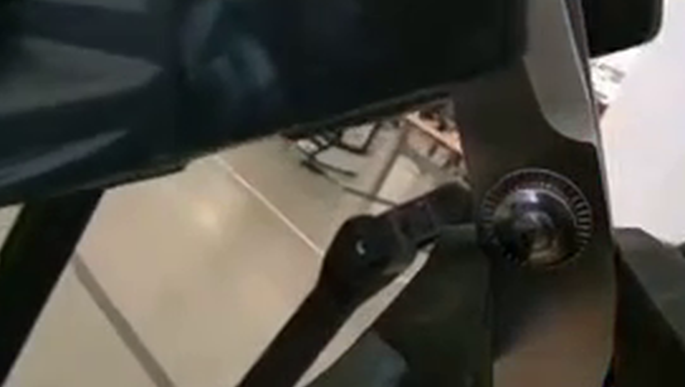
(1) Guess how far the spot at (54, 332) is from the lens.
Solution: approx. 297.4 cm
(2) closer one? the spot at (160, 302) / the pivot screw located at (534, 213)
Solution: the pivot screw located at (534, 213)
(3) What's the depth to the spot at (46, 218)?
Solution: approx. 59.2 cm
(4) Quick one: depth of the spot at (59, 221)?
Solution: approx. 59.5 cm
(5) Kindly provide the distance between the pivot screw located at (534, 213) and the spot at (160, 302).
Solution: approx. 343.7 cm
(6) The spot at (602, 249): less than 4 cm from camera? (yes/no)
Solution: no
